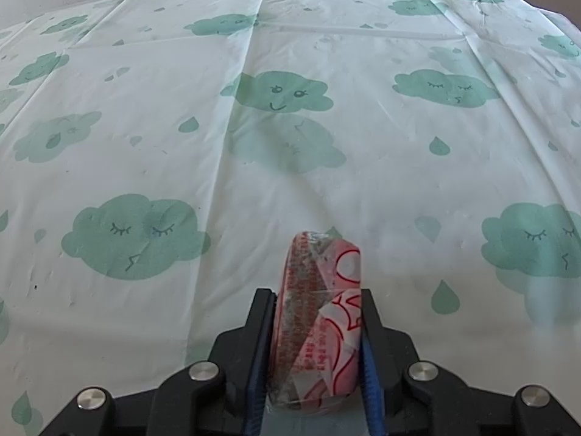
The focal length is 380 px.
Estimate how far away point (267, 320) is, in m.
0.099
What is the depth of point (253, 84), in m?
0.223
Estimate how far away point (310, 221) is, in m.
0.156
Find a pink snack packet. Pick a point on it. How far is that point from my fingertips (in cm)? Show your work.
Where the fingertips would meet: pixel (312, 304), depth ≈ 12.9 cm
Pink snack packet: pixel (315, 351), depth ≈ 8.9 cm
Ahead = object depth - fingertip depth = 8.9 - 12.9 = -4.0 cm
Right of the fingertips ≈ 0.0 cm
Down from the fingertips ≈ 0.1 cm
Distance = √(ahead² + right² + down²) = √((-4.0)² + 0.0² + 0.1²) = 4.0 cm
